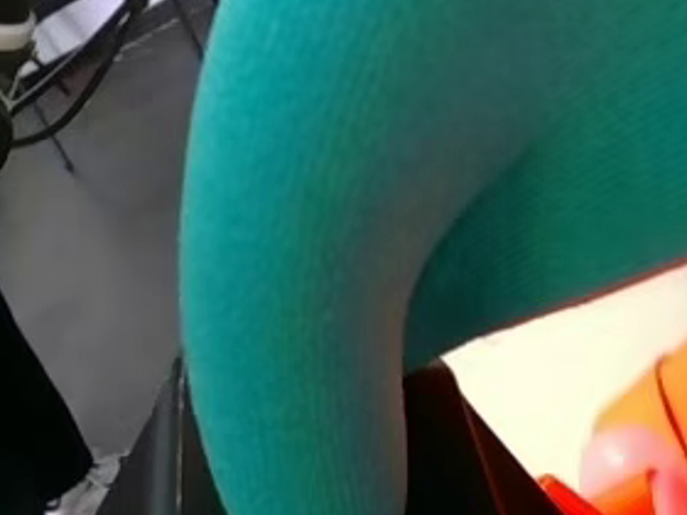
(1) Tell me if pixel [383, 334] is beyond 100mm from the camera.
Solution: No.
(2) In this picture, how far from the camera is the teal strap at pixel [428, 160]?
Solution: ~6.0cm.
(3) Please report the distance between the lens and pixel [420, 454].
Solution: ~7.1cm.
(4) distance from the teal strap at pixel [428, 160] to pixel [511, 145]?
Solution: ~0.7cm.
